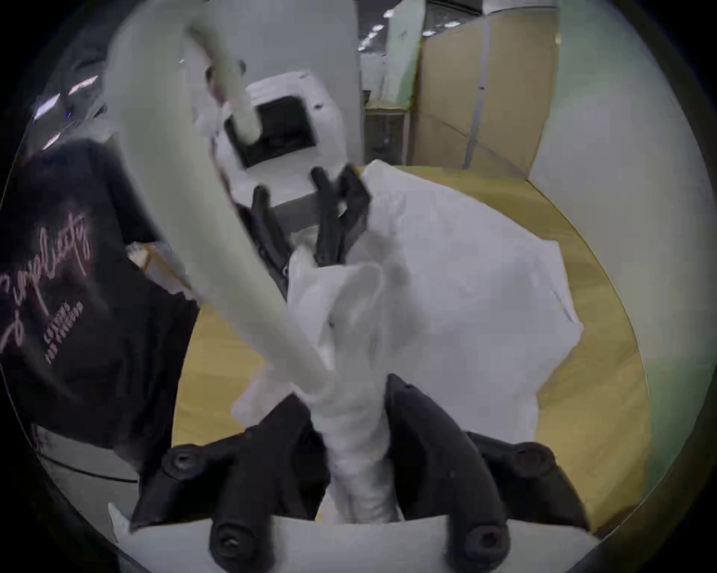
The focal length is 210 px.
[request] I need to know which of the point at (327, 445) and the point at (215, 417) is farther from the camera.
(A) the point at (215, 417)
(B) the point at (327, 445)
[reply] A
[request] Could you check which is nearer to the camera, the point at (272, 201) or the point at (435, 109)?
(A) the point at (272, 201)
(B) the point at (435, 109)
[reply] A
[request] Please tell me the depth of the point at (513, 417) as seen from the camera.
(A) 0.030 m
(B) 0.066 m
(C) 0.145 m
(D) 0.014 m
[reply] C
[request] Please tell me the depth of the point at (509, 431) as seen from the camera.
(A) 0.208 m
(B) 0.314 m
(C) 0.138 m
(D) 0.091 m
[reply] C
